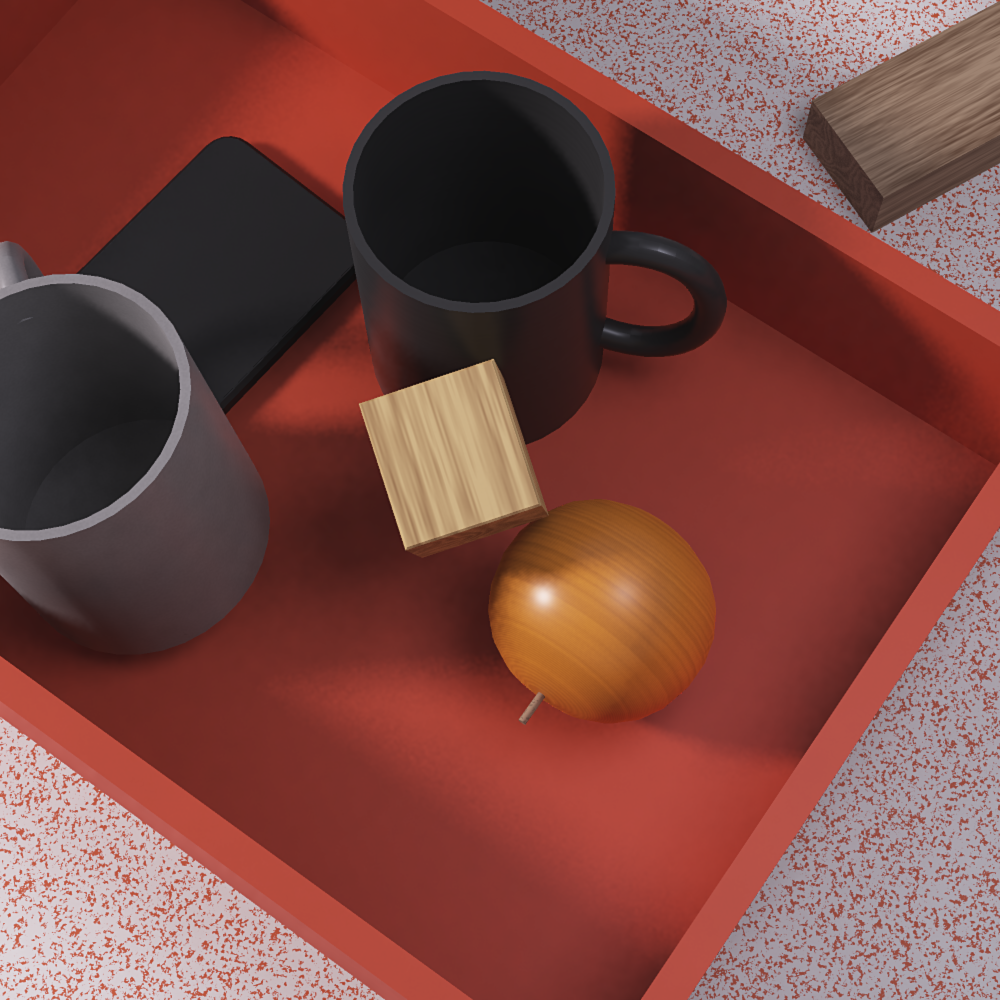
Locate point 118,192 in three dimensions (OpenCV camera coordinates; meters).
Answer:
(-0.131, -0.106, 0.690)

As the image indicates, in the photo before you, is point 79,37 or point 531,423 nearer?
point 531,423

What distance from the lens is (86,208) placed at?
2.259ft

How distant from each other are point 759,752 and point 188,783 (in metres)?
0.176

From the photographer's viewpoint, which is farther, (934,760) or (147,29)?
(147,29)

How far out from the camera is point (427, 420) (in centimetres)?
55.5

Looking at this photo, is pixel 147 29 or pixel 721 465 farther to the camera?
pixel 147 29

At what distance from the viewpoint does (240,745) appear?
2.043 ft

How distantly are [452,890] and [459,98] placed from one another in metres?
0.237

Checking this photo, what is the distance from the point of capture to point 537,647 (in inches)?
22.63

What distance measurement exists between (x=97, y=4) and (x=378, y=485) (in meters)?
0.211

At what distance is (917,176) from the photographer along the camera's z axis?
66.3cm

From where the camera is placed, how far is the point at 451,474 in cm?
55.3

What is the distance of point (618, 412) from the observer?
2.162 ft

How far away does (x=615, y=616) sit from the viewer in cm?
56.6

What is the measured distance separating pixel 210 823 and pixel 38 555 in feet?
0.282

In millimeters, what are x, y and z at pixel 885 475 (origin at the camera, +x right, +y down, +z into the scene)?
(125, -8, 650)
